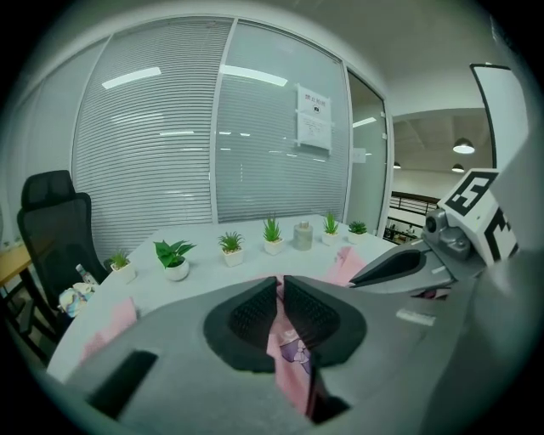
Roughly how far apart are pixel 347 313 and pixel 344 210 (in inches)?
48.77

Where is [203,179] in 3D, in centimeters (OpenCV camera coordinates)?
(-39.8, -19.7, 63.8)

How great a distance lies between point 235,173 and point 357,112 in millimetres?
1722

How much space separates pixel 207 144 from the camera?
599 millimetres

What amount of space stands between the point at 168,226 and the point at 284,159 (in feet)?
2.681

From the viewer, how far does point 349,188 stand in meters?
1.069

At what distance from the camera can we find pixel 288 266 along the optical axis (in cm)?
33.7

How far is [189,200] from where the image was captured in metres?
0.633

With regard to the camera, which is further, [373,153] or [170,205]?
[373,153]

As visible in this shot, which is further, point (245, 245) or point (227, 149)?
point (227, 149)

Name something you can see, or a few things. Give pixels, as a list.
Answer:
- pink fabric (280, 340)

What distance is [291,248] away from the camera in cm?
43.2

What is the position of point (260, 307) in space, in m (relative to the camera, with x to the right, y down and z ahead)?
(-0.011, 0.065, 0.078)

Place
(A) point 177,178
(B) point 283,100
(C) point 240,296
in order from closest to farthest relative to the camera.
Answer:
(C) point 240,296 < (A) point 177,178 < (B) point 283,100

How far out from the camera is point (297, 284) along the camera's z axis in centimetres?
9.2

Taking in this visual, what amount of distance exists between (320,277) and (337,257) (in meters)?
0.117

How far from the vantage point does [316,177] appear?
0.928 m

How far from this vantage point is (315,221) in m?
0.742
